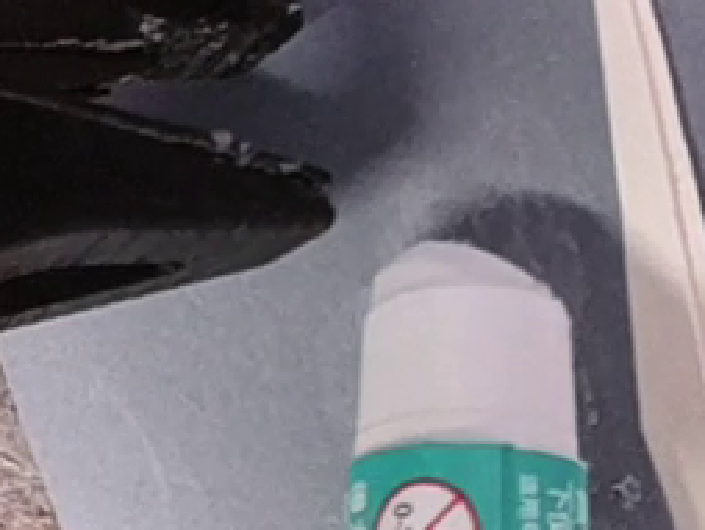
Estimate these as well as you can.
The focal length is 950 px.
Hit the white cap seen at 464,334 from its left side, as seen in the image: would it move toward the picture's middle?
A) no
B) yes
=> A) no
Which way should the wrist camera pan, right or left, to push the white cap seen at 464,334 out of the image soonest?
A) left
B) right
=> A) left
